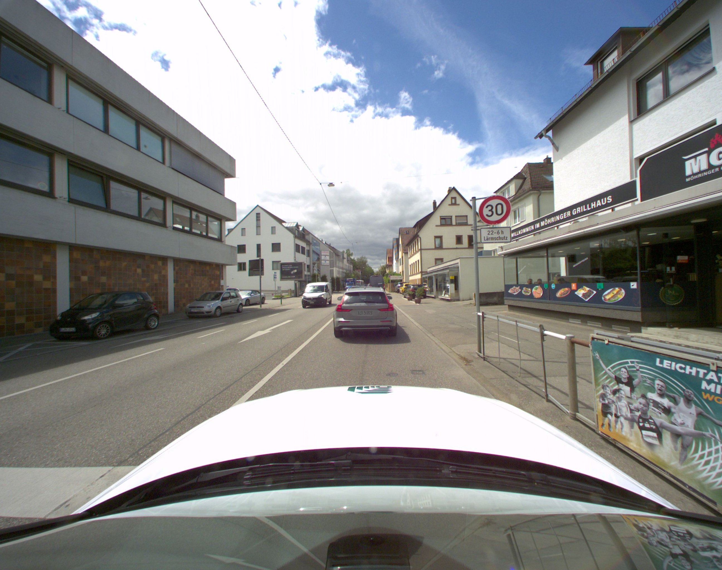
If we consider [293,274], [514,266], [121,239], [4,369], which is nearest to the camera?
[4,369]

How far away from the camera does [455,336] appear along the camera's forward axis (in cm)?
759

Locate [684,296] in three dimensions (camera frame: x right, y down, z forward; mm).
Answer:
(7432, 305, 6313)

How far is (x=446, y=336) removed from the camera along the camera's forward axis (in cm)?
749

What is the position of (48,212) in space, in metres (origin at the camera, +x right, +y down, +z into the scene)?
(-11.95, -2.62, 10.15)

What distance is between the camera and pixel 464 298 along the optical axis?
19.2 m

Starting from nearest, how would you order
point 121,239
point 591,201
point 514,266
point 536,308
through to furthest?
point 591,201, point 536,308, point 121,239, point 514,266

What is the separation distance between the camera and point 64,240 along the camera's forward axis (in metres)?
10.6

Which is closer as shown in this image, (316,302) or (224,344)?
(224,344)

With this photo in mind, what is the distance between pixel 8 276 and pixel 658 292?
1970cm

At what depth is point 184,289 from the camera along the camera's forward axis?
1738cm

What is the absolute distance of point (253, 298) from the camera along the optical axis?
24.7m

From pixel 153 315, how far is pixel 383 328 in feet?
32.6

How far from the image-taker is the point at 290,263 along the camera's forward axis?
1636 inches

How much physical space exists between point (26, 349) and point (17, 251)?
4.71 meters

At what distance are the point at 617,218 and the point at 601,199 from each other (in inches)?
33.7

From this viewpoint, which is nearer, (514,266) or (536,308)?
(536,308)

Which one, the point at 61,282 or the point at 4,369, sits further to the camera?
the point at 61,282

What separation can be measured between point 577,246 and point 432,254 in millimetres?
24849

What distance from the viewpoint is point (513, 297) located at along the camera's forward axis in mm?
12097

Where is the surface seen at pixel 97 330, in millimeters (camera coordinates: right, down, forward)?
(-8740, 1501, 8787)

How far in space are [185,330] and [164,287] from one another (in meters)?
7.33

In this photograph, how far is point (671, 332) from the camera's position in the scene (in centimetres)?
582
